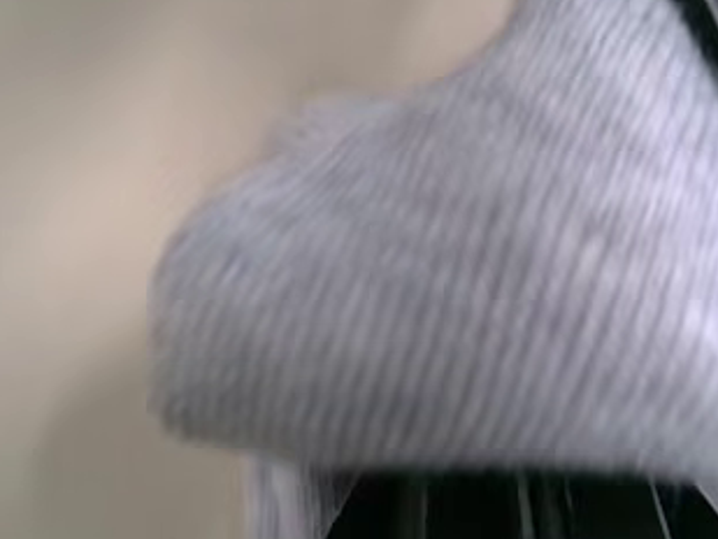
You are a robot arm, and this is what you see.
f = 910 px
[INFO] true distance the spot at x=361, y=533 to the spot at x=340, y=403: 1 cm
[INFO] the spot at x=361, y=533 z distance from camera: 6 cm
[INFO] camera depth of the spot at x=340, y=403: 6 cm
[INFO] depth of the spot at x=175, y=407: 6 cm
